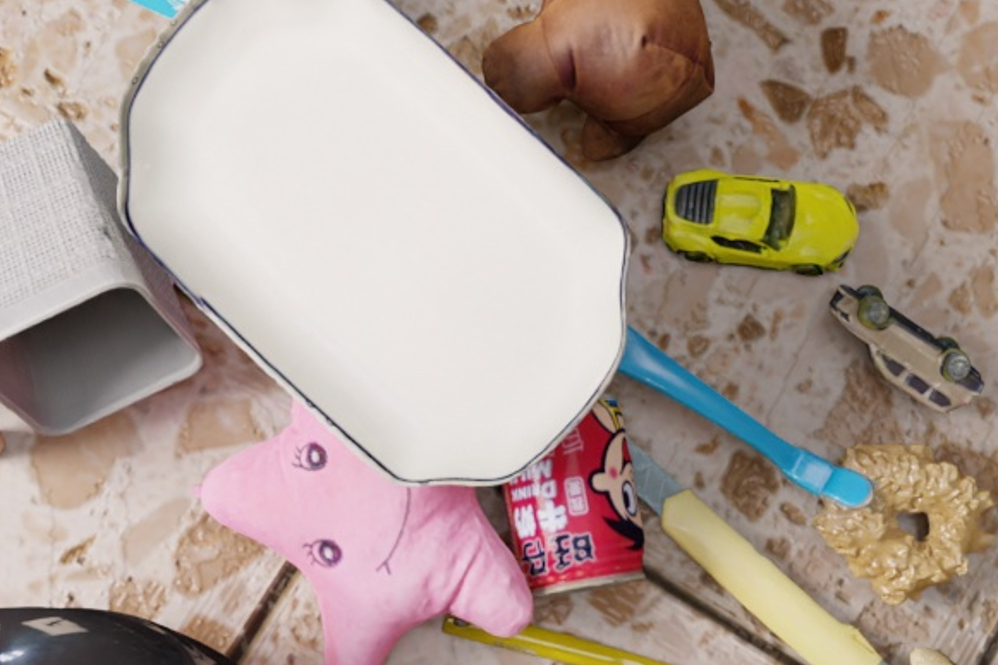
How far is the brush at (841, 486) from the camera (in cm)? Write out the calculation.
Edge pixels: (630, 329), (927, 588)
True size parallel to the image plane ≈ 20.1 cm
Apparent size = √((927 - 630)² + (588 - 329)²) = 394 px
Focal length ≈ 1580 px
Distance from the camera = focal length × true size / apparent size = 1580 × 20.1 / 394 = 80.6 cm
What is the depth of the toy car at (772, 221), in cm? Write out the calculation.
Edge pixels: (663, 209), (859, 233)
True size parallel to the image plane ≈ 10.4 cm
Apparent size = √((859 - 663)² + (233 - 209)²) = 197 px
Distance from the camera = focal length × true size / apparent size = 1580 × 10.4 / 197 = 83.4 cm
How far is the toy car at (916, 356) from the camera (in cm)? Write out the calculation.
Edge pixels: (830, 298), (978, 396)
True size parallel to the image plane ≈ 9.2 cm
Apparent size = √((978 - 830)² + (396 - 298)²) = 178 px
Distance from the camera = focal length × true size / apparent size = 1580 × 9.2 / 178 = 81.7 cm
